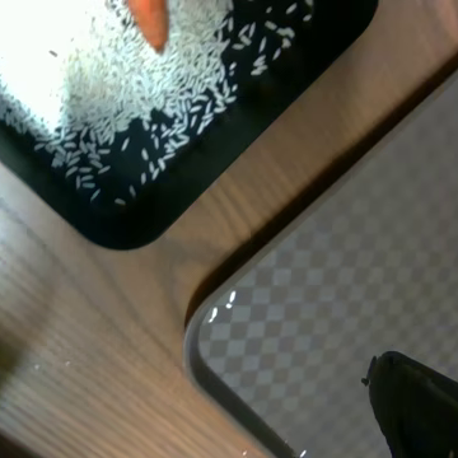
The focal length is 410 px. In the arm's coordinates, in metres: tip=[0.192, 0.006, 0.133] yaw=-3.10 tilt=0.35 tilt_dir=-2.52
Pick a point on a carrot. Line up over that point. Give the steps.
Carrot: pixel (148, 19)
Spot straight below the gripper: (97, 230)
Offset right in the picture ≈ 0.027 m
Offset up in the picture ≈ 0.103 m
Picture right, in the arm's axes = (cos(yaw), sin(yaw)) = (cos(-3.10), sin(-3.10)) = (-0.999, -0.042)
Picture up, in the arm's axes = (-sin(yaw), cos(yaw)) = (0.042, -0.999)
Move = offset right × picture right + offset up × picture up = 0.027 × (-0.999, -0.042) + 0.103 × (0.042, -0.999) = (-0.023, -0.104) m
Goal = tip + move = (0.192, 0.006) + (-0.023, -0.104) = (0.169, -0.098) m
Length of the move = √((-0.023)² + (-0.104)²) = 0.107 m
Lined up before moving (within 0.02 m)? 0.107 ≥ 0.02, so no
